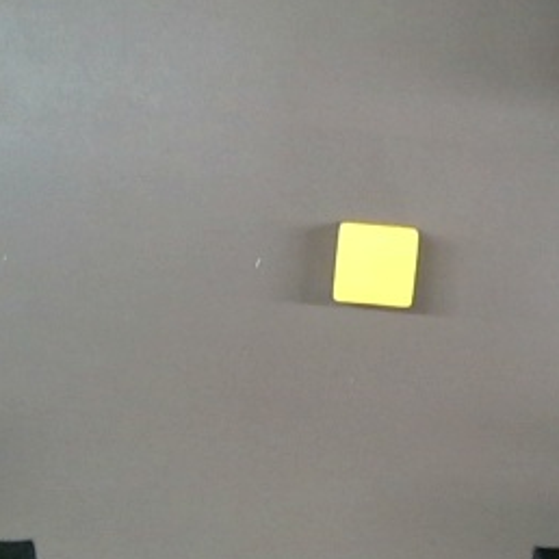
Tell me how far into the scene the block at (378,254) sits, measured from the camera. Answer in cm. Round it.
About 52cm

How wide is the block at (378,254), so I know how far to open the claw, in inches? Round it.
About 2in

